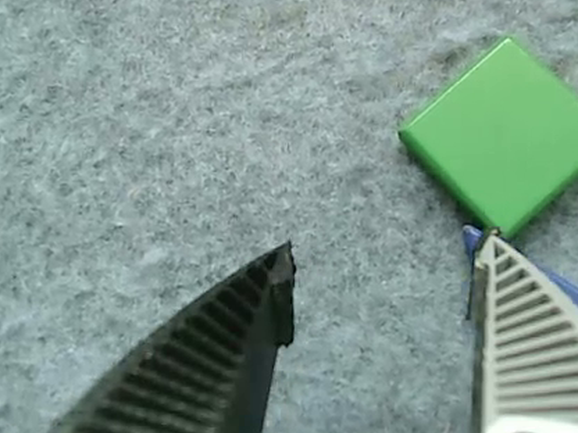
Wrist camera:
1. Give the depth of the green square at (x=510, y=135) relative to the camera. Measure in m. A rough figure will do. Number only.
0.14
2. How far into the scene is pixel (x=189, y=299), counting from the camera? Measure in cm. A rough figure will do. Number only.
16
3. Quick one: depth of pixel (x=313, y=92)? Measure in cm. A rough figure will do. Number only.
16
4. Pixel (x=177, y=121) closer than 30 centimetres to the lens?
yes
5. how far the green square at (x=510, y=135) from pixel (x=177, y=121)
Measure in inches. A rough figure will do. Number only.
3
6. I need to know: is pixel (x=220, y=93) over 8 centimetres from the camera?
yes
